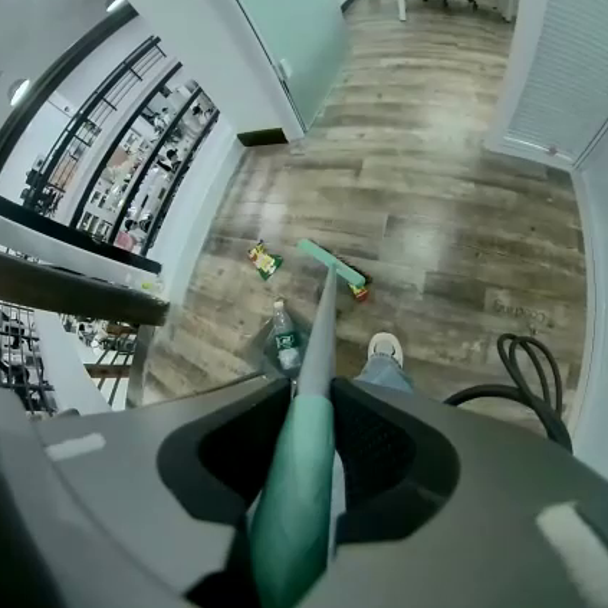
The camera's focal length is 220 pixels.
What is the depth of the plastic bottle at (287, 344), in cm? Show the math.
Actual size ≈ 25.0 cm
Edge pixels: (281, 300), (291, 369)
Apparent size = √((291 − 281)² + (369 − 300)²) = 70 px
Distance = focal length × actual size / apparent size = 220 × 25.0 / 70 = 78.6 cm
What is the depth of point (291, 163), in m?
1.033
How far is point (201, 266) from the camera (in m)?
1.032
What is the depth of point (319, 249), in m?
0.637
